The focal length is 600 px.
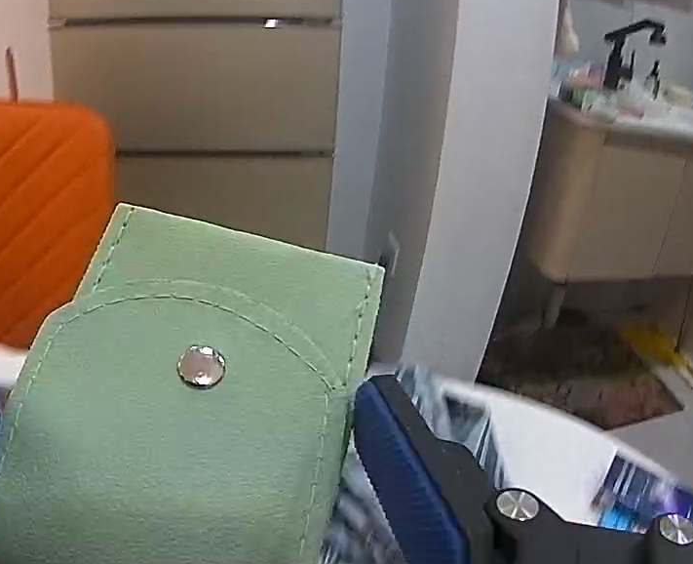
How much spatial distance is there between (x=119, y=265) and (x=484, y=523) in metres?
0.098

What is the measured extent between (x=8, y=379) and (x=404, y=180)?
44.52 inches

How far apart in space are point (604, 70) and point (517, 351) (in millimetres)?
880

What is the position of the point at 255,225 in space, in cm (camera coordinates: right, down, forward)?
(-17.2, -10.6, 112.8)

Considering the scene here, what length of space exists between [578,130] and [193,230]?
128.2 centimetres

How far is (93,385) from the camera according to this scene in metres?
0.115

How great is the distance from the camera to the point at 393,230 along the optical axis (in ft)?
5.011

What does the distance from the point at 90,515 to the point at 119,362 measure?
0.034m

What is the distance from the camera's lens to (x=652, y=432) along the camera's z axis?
5.187 ft

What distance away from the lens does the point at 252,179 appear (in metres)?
1.078

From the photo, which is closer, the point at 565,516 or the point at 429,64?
the point at 565,516

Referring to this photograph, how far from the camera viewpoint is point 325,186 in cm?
111.8

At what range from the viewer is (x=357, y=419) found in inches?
4.72

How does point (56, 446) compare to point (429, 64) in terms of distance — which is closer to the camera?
point (56, 446)

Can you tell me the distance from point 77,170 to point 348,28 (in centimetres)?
108.2

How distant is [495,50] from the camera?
1.122m

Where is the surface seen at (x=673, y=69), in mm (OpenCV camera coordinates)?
(1110, -620, 1651)

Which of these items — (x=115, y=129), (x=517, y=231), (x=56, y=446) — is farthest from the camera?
(x=517, y=231)

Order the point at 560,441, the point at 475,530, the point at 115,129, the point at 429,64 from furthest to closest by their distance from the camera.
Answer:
the point at 429,64, the point at 115,129, the point at 560,441, the point at 475,530

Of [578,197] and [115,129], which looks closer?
[115,129]

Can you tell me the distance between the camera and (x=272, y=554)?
0.105 m

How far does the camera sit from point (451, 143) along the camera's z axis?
1206mm

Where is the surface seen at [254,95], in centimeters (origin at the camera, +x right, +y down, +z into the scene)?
(-15.2, -32.4, 100.2)
